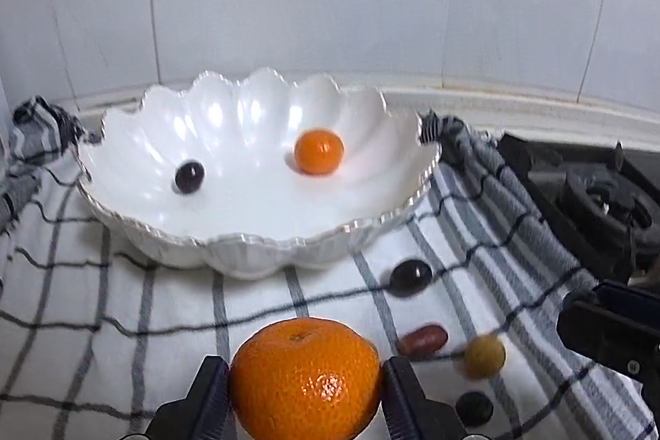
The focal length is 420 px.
**I'm wondering whether the small orange fruit located at [318, 151] is less wide than 2 centimeters.
(a) No
(b) Yes**
(a) No

**Length of the straight line joining the white scalloped bowl located at [258, 218] and the large orange mandarin located at [303, 378]?
(a) 23.9 centimeters
(b) 34.9 centimeters
(c) 16.4 centimeters
(d) 11.2 centimeters**
(a) 23.9 centimeters

**Which would the camera see as farther away: the white scalloped bowl or the checked cloth?
(a) the checked cloth
(b) the white scalloped bowl**
(b) the white scalloped bowl

